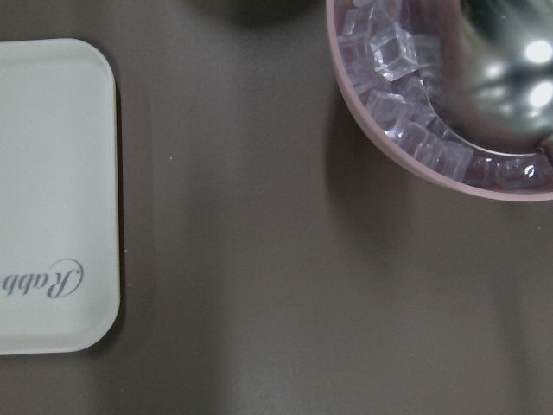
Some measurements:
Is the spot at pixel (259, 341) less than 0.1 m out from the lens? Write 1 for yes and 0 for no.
0
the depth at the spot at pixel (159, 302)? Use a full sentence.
The spot at pixel (159, 302) lies at roughly 0.290 m from the camera.
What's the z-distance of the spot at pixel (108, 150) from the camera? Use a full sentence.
The estimated depth of the spot at pixel (108, 150) from the camera is 0.296 m.
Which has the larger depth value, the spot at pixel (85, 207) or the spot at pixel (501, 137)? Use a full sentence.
Of the spot at pixel (85, 207) and the spot at pixel (501, 137), the one sitting further away is the spot at pixel (85, 207).
